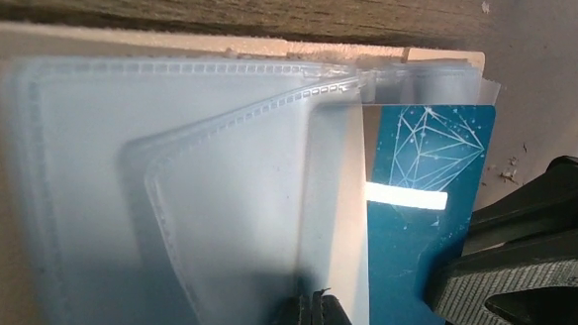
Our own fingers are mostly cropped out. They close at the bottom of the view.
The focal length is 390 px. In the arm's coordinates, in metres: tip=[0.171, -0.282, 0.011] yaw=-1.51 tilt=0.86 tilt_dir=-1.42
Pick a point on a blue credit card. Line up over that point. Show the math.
Blue credit card: pixel (431, 149)
Spot straight below the gripper: (292, 308)
Gap right in the image ~ 0.031 m
Gap up in the image ~ 0.039 m
Image right, in the arm's axes = (cos(yaw), sin(yaw)) = (cos(-1.51), sin(-1.51)) = (0.061, -0.998)
Image up, in the arm's axes = (-sin(yaw), cos(yaw)) = (0.998, 0.061)
Move = gap right * image right + gap up * image up = 0.031 * (0.061, -0.998) + 0.039 * (0.998, 0.061) = (0.041, -0.029) m
New position = tip + move = (0.171, -0.282) + (0.041, -0.029) = (0.212, -0.311) m
Length of the move = sqrt(0.041**2 + (-0.029)**2) = 0.050 m
Lined up already (within 0.02 m)? 0.050 >= 0.02, so no
